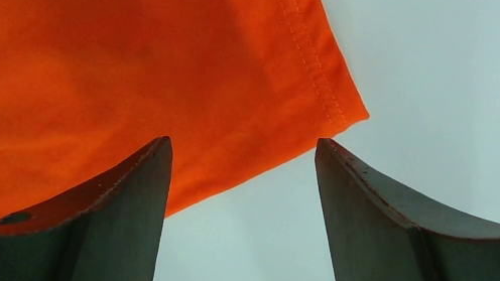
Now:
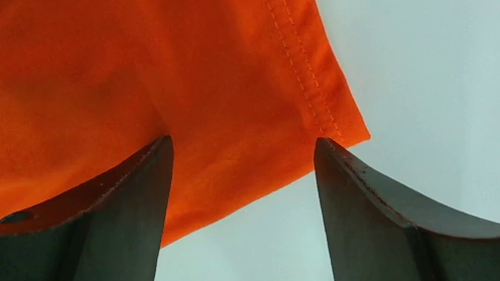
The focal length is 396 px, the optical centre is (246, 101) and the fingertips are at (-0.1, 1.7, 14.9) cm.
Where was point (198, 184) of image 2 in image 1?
[215, 153]
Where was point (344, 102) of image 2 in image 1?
[343, 82]
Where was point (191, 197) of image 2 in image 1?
[208, 165]
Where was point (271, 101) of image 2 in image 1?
[280, 80]
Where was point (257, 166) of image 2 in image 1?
[268, 139]
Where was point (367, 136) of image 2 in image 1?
[366, 115]
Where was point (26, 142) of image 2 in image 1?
[76, 103]
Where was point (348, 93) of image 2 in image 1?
[347, 74]
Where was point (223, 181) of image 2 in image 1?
[237, 152]
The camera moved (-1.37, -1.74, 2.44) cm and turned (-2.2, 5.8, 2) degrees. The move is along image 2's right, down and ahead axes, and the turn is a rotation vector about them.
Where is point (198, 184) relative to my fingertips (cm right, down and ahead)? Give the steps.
In image 1: (215, 153)
Lens distortion: small
With the camera's turn undone = (215, 153) rotated by (2.2, -5.8, -2) degrees = (176, 140)
Parallax in y = 140 − 184 = -44 px
Pixels from centre = 140 − 101 = 39 px
Depth = (focal length × move down − pixels from centre × move ahead) ÷ parallax = (396 × (-1.74) − 39 × 2.44) ÷ (-44) = (-689.04 − 95.16) ÷ (-44) = -784.2 ÷ (-44) = 17.8 cm
Right of the camera = (x − centre x) × depth ÷ focal length = (198 − 246) × 17.8 ÷ 396 = -2.2 cm
Down from the camera = (y − centre y) × depth ÷ focal length = (184 − 101) × 17.8 ÷ 396 = 3.7 cm
Offset = (right, down, depth) − fingertips = (-2.2, 3.7, 17.8) − (-0.1, 1.7, 14.9) = (-2.1, 2.0, 2.9) cm
Is that point where the fingertips would close? no
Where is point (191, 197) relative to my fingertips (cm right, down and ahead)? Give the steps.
In image 1: (208, 165)
Lens distortion: small
With the camera's turn undone = (208, 165) rotated by (2.2, -5.8, -2) degrees = (169, 152)
Parallax in y = 152 − 197 = -45 px
Pixels from centre = 152 − 101 = 51 px
Depth = (focal length × move down − pixels from centre × move ahead) ÷ parallax = (396 × (-1.74) − 51 × 2.44) ÷ (-45) = (-689.04 − 124.44) ÷ (-45) = -813.48 ÷ (-45) = 18.1 cm
Right of the camera = (x − centre x) × depth ÷ focal length = (191 − 246) × 18.1 ÷ 396 = -2.5 cm
Down from the camera = (y − centre y) × depth ÷ focal length = (197 − 101) × 18.1 ÷ 396 = 4.4 cm
Offset = (right, down, depth) − fingertips = (-2.5, 4.4, 18.1) − (-0.1, 1.7, 14.9) = (-2.4, 2.7, 3.2) cm
Is that point where the fingertips would close? no
